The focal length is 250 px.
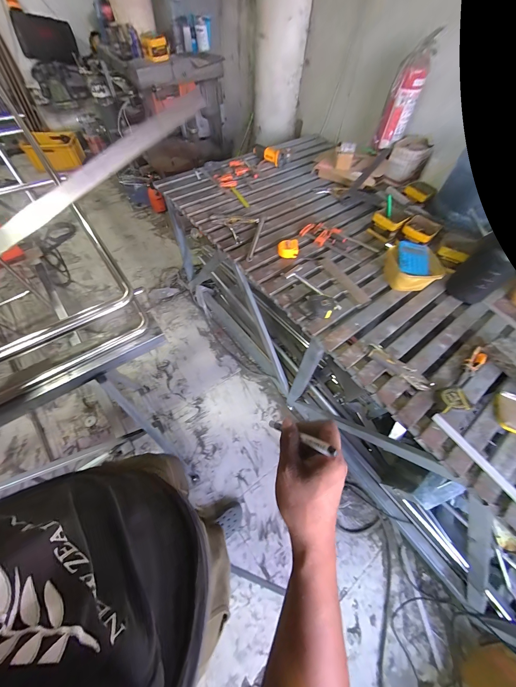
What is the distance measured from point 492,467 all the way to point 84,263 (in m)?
2.79

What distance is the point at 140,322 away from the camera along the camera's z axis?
0.70 m

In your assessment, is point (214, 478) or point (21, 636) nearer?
point (21, 636)

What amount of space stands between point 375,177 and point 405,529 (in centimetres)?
169.0

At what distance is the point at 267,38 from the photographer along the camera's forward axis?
150.5 cm

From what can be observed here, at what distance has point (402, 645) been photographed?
1.08 m

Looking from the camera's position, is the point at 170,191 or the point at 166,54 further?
the point at 166,54

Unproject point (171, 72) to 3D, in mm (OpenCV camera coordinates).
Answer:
(-514, -1612, 1496)

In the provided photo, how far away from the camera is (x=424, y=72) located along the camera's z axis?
1.04 metres

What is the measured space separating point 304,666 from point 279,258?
1.03 m

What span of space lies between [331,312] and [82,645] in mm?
836

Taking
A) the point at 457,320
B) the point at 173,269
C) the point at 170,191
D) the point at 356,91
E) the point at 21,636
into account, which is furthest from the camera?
the point at 173,269

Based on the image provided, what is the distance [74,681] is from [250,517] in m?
1.29

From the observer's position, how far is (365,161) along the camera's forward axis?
1.29 meters

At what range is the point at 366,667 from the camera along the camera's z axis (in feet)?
3.31

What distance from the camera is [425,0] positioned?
1052mm

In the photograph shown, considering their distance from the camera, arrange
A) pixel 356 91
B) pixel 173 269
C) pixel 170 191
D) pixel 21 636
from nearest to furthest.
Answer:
1. pixel 21 636
2. pixel 170 191
3. pixel 356 91
4. pixel 173 269

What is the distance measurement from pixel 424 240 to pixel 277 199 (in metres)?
0.70

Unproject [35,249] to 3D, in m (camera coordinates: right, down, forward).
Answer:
(-1.415, -0.602, 1.601)

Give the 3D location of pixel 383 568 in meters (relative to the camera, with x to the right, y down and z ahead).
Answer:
(0.597, 1.066, 1.191)

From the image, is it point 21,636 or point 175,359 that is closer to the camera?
point 21,636

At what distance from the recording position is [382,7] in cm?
112.8

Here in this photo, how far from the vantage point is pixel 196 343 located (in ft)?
5.87
